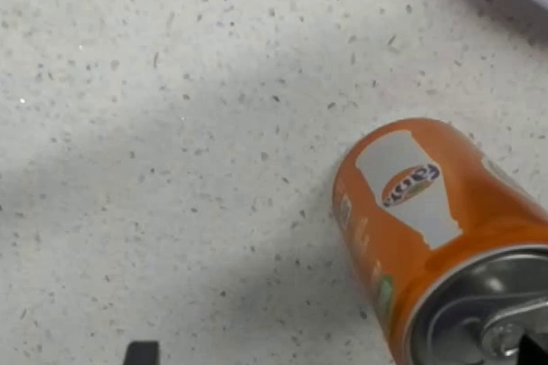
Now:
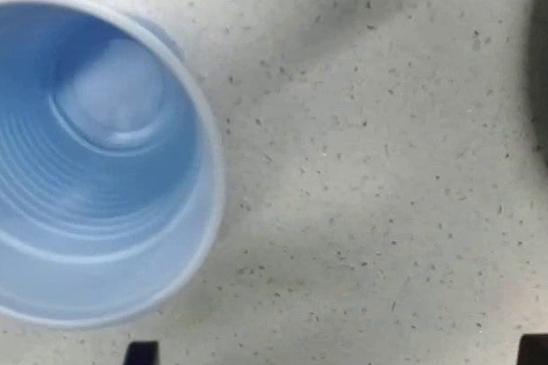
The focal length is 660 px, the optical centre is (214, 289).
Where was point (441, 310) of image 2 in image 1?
[224, 72]
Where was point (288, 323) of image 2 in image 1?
[11, 83]
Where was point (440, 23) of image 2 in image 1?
out of view
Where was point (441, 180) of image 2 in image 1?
out of view
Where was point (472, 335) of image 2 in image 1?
[269, 116]
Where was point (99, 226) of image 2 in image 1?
out of view
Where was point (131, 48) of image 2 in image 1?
out of view
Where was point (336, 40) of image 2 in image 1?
out of view
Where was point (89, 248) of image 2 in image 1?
out of view
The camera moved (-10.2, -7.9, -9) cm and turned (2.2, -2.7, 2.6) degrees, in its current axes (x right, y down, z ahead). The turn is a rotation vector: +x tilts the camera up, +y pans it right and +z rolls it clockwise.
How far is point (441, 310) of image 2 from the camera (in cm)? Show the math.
Match in image 1: (224, 72)
Lens distortion: small
Corrected for the turn = (224, 72) rotated by (-2.2, 2.7, -2.6) degrees = (246, 99)
Shift in y = 99 - 310 = -211 px
Pixels from centre = 99 - 289 = -190 px
Depth = (focal length · move down - pixels from centre · move ahead) / shift = (660 · (-7.9) - (-190) · (-9)) / (-211) = (-5214 - 1710) / (-211) = -6924 / (-211) = 32.8 cm
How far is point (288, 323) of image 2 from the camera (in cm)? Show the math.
Match in image 1: (11, 83)
Lens distortion: small
Corrected for the turn = (11, 83) rotated by (-2.2, 2.7, -2.6) degrees = (38, 121)
Shift in x = 38 - 288 = -250 px
Pixels from centre = 38 - 214 = -176 px
Depth = (focal length · move right - pixels from centre · move ahead) / shift = (660 · (-10.2) - (-176) · (-9)) / (-250) = (-6732 - 1584) / (-250) = -8316 / (-250) = 33.3 cm
